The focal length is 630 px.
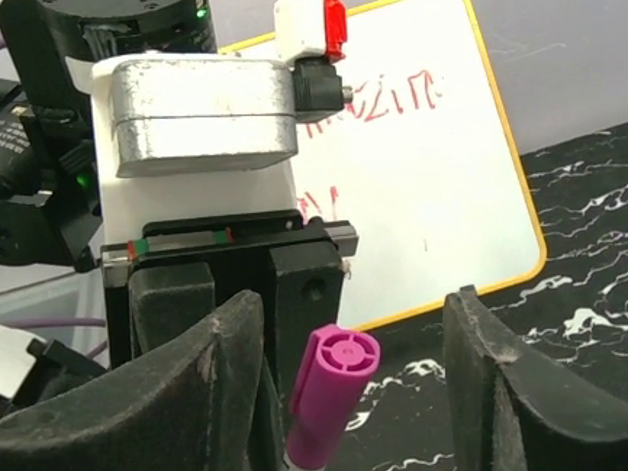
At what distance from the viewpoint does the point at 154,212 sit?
18.9 cm

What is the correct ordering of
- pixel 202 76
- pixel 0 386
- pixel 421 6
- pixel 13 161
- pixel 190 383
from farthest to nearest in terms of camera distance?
pixel 421 6 > pixel 0 386 > pixel 13 161 > pixel 202 76 > pixel 190 383

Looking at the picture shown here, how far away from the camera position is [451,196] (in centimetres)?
54.9

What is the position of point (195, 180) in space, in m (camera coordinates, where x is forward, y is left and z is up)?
(0.187, 0.034, 0.016)

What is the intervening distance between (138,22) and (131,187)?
5.9 cm

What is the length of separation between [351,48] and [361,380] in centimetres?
48.3

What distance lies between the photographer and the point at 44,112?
247mm

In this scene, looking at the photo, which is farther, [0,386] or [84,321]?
[84,321]

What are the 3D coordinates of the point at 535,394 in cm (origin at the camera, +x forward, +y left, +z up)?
(8.0, -2.9, -2.1)

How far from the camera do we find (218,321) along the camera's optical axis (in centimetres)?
12.1

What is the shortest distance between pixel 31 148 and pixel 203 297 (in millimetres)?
136

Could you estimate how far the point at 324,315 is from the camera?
19.5cm

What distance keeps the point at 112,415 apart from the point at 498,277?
0.507 metres

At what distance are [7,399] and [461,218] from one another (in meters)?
0.369

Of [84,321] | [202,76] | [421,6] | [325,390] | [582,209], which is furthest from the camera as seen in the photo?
[84,321]

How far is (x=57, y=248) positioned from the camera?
0.271 m

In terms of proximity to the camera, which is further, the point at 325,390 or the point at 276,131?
the point at 276,131

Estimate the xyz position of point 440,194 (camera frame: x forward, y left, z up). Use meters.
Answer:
(0.551, -0.113, 0.036)

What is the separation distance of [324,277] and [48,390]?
1.059ft

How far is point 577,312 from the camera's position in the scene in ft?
1.789

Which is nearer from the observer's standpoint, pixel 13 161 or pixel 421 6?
pixel 13 161

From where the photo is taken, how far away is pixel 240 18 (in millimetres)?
615

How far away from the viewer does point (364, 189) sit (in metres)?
0.558
